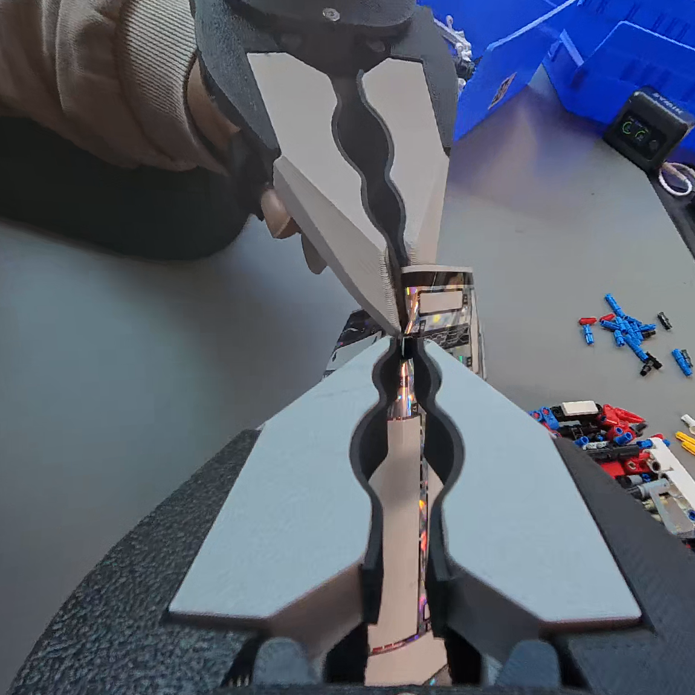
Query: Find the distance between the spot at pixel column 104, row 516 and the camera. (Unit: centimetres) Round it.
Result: Around 22 cm.
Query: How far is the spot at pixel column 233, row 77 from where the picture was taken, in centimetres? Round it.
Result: 17 cm or so.
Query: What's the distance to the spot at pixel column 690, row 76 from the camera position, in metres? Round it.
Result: It's 0.53 m away.
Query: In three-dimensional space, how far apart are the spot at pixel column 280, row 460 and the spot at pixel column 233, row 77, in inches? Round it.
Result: Best guess: 5 in.
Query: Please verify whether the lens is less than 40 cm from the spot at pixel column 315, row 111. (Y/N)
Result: Y.
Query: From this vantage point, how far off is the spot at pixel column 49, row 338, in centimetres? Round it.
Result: I'd estimate 27 cm.
